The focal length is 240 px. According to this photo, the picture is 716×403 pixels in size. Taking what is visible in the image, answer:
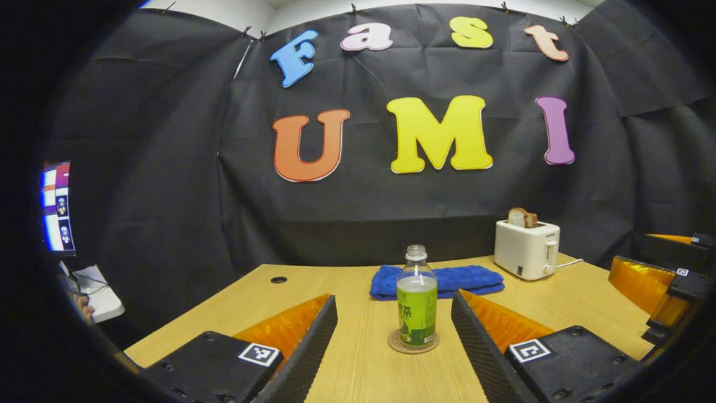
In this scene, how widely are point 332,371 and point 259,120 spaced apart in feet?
2.95

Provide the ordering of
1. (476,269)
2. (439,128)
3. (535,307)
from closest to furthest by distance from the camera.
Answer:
(535,307), (476,269), (439,128)

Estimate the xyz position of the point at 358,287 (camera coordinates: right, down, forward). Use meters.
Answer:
(-0.005, 0.252, 0.560)

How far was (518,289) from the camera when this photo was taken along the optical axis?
407 mm

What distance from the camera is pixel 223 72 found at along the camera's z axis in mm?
757

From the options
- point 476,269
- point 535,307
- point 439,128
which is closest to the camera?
point 535,307

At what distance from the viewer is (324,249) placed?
735mm

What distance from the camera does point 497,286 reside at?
429 mm

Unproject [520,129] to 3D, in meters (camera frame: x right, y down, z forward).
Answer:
(0.536, -0.283, 0.599)

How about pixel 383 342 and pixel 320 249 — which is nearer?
pixel 383 342

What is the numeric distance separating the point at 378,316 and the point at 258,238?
0.57 metres

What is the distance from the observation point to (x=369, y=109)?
2.270ft

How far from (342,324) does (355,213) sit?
1.274 feet

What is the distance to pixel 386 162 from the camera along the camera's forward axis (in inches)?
26.79

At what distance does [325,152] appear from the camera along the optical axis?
72.4 centimetres

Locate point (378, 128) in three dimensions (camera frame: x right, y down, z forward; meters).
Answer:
(0.060, -0.258, 0.685)

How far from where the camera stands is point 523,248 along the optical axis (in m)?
0.45

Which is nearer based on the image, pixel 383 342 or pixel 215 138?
pixel 383 342

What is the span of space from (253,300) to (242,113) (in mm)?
780

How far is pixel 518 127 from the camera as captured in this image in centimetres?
60.0

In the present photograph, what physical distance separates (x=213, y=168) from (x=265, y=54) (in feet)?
2.09

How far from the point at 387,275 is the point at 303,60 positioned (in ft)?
3.09

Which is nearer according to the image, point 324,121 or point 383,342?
point 383,342
